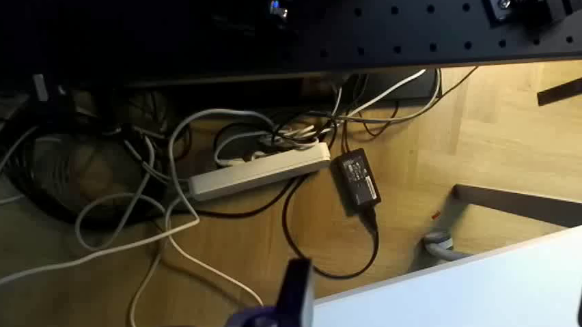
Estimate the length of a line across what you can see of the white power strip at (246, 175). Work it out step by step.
Real size ≈ 31.6 cm
Edges: (188, 191), (329, 153)
Apparent size = √((329 − 188)² + (191 − 153)²) = 146 px
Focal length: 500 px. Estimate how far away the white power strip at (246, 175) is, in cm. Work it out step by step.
Depth = focal length × real size ÷ apparent size = 500 × 31.6 ÷ 146 = 108.2 cm
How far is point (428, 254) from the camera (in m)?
1.246
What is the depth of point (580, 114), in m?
1.268
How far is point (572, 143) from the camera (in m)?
1.272
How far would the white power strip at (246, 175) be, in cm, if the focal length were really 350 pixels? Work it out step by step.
Depth = focal length × real size ÷ apparent size = 350 × 31.6 ÷ 146 = 75.8 cm
